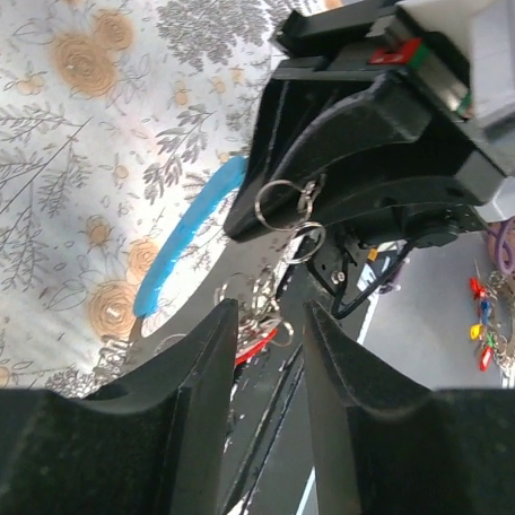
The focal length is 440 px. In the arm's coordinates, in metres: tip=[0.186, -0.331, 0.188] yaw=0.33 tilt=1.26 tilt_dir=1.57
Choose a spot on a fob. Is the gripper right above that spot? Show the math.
Fob: pixel (185, 238)
Going straight down, the gripper lands at: (64, 328)
Error right in the picture ~ 0.042 m
Error up in the picture ~ 0.053 m
Picture right, in the arm's axes = (cos(yaw), sin(yaw)) = (cos(0.33), sin(0.33)) = (0.946, 0.324)
Picture up, in the arm's axes = (-sin(yaw), cos(yaw)) = (-0.324, 0.946)
Move = error right * picture right + error up * picture up = 0.042 * (0.946, 0.324) + 0.053 * (-0.324, 0.946) = (0.023, 0.064) m
New position = tip + move = (0.186, -0.331) + (0.023, 0.064) = (0.209, -0.267) m
Length of the move = sqrt(0.023**2 + 0.064**2) = 0.068 m
Lined up (within 0.02 m)? 0.068 >= 0.02, so no
